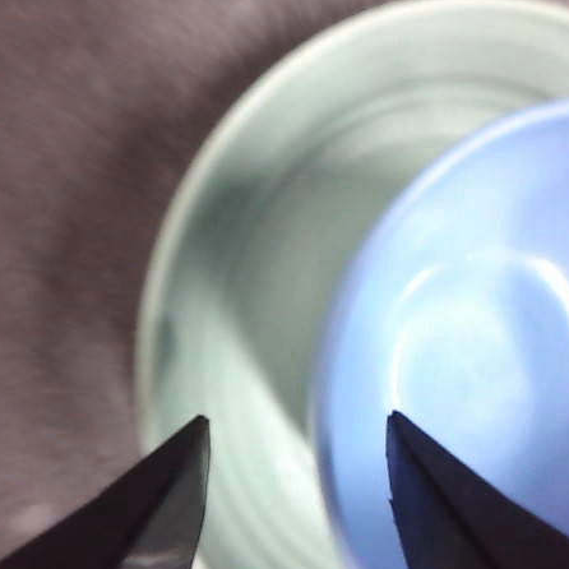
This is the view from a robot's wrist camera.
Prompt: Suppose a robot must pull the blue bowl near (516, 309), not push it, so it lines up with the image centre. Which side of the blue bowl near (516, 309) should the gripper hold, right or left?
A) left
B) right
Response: A

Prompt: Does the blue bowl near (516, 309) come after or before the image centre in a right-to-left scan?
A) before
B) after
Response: A

